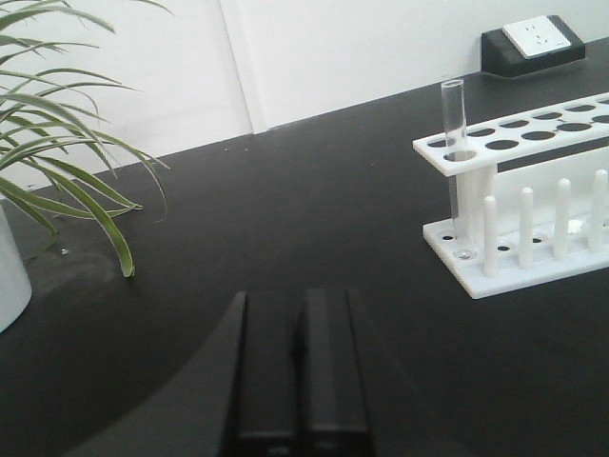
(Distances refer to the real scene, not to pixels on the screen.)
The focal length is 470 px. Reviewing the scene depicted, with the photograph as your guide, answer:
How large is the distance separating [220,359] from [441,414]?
0.734 feet

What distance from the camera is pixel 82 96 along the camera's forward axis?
0.756m

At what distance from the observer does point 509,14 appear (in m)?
0.861

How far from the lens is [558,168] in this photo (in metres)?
0.355

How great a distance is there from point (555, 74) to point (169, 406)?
872mm

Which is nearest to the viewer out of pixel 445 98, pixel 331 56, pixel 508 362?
pixel 508 362

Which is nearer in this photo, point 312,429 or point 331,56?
point 312,429

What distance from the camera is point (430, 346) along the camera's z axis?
312 millimetres

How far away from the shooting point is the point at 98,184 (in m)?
0.526

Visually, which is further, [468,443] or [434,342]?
[434,342]

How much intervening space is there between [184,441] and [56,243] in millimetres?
580

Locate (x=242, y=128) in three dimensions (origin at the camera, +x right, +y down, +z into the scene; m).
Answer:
(-0.093, -0.145, 0.834)

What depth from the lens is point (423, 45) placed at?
850mm

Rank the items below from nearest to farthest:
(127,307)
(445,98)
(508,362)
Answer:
(508,362) < (445,98) < (127,307)

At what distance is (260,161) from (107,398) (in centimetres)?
42.1

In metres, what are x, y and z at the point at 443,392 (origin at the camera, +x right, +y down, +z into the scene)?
(0.088, 0.108, 0.278)

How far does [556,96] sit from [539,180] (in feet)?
1.324

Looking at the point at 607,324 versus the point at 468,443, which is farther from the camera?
the point at 607,324

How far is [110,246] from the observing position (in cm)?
54.1

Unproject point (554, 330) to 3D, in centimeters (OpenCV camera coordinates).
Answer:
(16.6, 7.8, 30.3)

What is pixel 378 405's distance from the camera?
75 mm

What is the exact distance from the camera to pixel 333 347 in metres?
0.091

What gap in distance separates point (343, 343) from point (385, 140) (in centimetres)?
60.1
